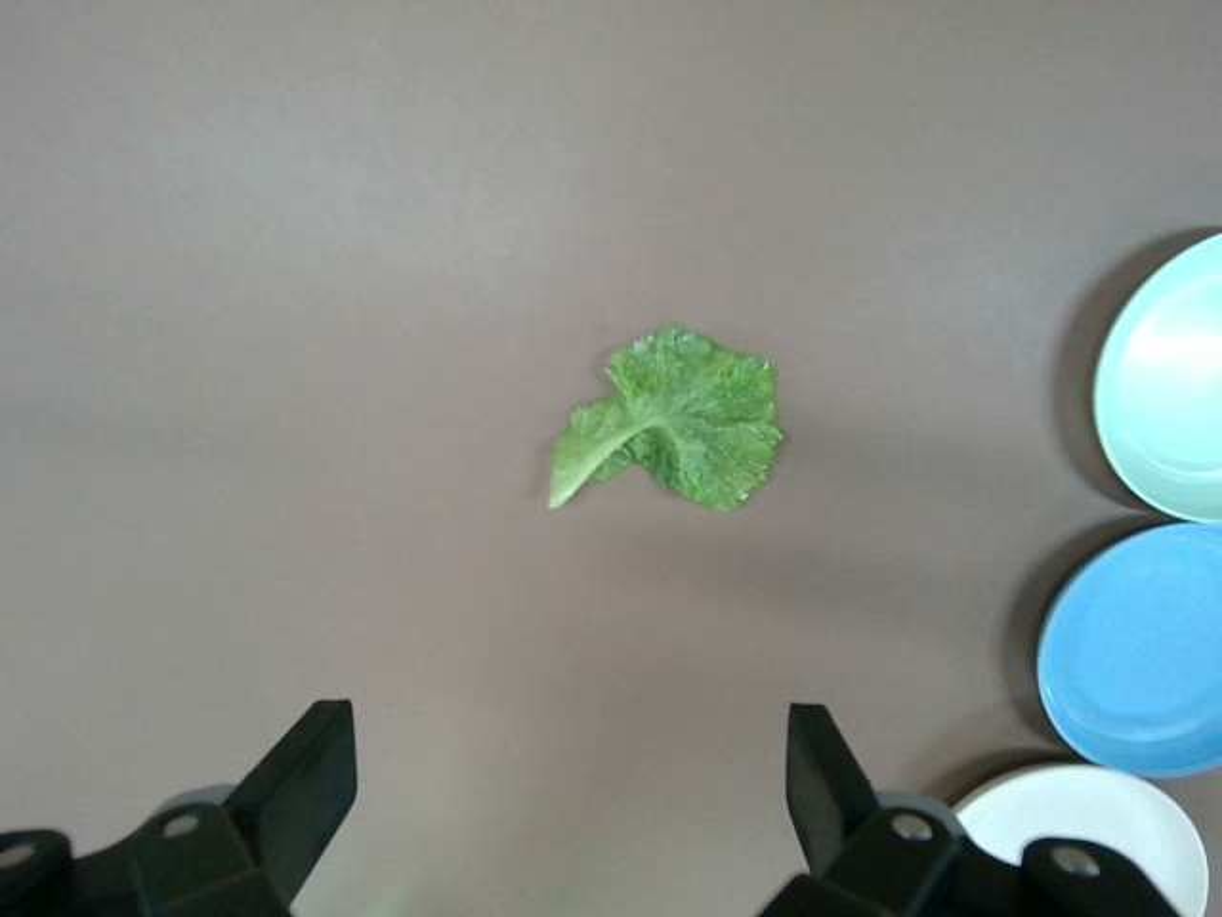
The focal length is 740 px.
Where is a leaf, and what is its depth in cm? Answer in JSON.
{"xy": [690, 415], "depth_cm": 50.3}
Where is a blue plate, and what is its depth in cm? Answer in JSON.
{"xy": [1131, 640], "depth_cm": 54.8}
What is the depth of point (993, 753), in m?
0.58
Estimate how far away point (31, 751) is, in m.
0.58
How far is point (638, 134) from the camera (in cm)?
48.1
